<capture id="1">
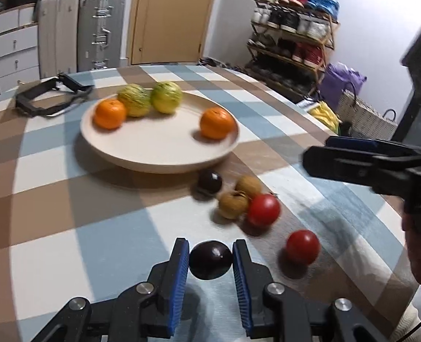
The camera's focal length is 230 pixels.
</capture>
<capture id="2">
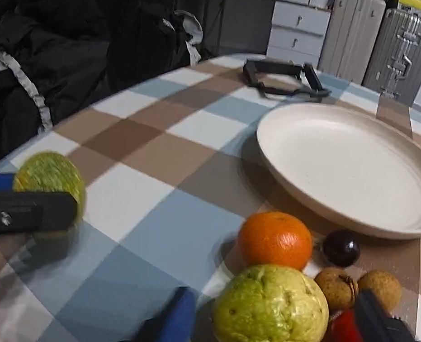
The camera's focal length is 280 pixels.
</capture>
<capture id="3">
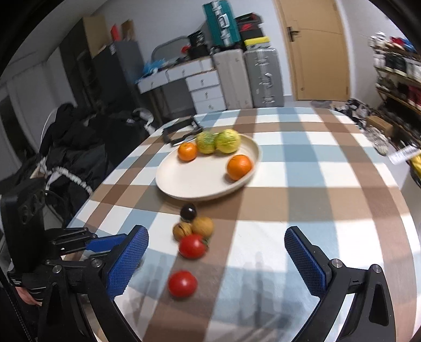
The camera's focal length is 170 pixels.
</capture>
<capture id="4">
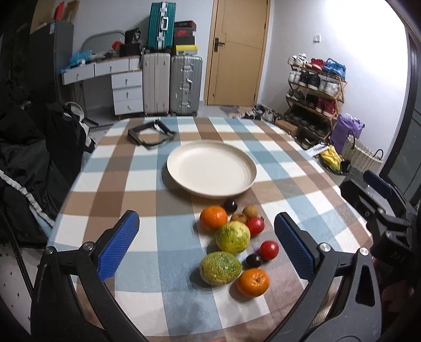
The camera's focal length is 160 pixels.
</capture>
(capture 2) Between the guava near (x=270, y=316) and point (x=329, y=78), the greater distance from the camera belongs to point (x=329, y=78).
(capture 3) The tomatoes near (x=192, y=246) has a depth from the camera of 0.166 m.
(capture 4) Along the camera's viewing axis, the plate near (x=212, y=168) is 0.371 m out.
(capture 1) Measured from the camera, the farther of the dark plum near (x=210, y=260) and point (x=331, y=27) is point (x=331, y=27).
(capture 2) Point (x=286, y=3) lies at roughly 1.481 m from the camera.
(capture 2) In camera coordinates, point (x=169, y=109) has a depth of 0.332 m.
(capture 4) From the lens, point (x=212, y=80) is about 2.152 m away.
